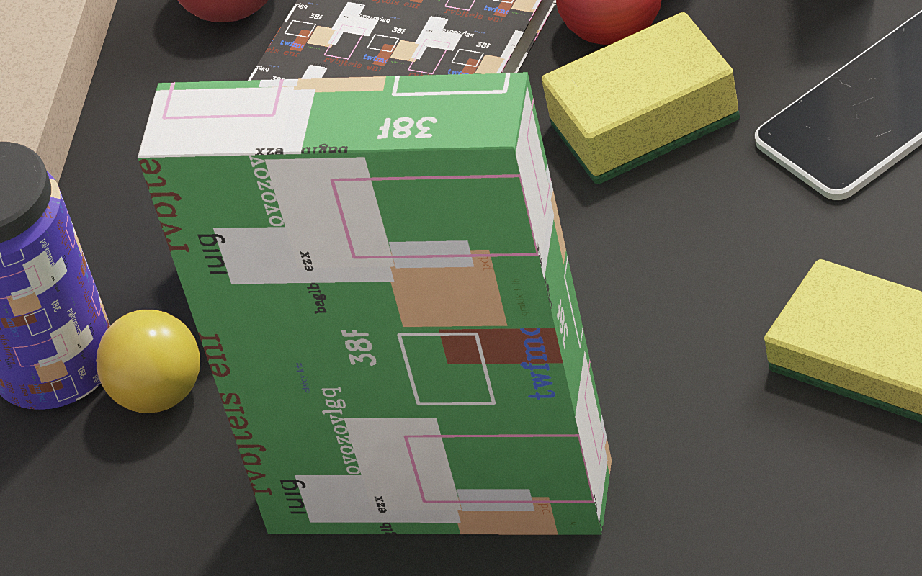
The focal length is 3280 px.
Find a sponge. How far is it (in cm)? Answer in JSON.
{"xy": [641, 97], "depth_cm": 185.9}
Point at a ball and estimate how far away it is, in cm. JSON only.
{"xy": [148, 361], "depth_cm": 177.5}
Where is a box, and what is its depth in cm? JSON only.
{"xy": [384, 301], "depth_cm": 158.7}
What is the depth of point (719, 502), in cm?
170.5
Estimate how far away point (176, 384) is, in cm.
178.4
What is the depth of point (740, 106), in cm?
189.8
